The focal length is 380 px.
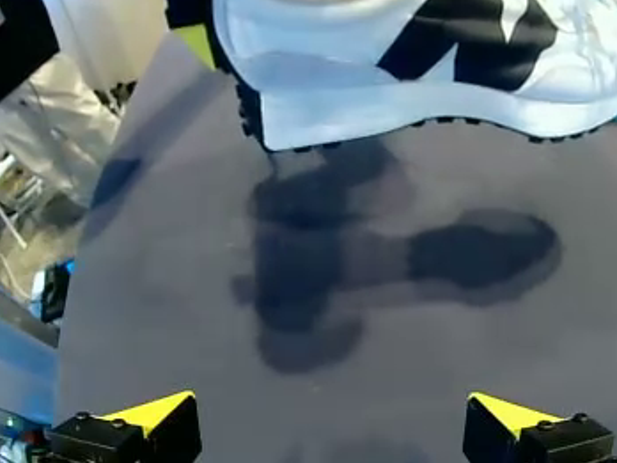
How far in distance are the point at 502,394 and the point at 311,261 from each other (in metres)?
0.226

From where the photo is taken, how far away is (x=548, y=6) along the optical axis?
5.44 inches

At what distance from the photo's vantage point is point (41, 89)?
95.6 cm

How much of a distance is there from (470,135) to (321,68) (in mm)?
354

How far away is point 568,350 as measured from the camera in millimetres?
281

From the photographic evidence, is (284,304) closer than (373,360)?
No

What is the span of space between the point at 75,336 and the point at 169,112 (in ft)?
1.275

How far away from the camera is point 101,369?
1.111 ft

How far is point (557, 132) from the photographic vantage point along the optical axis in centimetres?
17.5

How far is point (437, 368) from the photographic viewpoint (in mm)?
297

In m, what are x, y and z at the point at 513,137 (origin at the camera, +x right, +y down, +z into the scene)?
(0.276, -0.134, 0.445)

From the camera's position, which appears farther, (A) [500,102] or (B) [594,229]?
(B) [594,229]

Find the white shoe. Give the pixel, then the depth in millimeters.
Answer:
(424, 16), 145 millimeters

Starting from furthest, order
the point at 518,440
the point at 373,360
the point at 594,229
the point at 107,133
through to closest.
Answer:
the point at 107,133 > the point at 594,229 > the point at 373,360 > the point at 518,440

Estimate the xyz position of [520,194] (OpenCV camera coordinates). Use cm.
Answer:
(24.9, -4.9, 39.0)

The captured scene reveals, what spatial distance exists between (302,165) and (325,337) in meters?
0.220

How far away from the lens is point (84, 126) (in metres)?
1.150

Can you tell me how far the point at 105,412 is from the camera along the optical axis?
31.0 centimetres
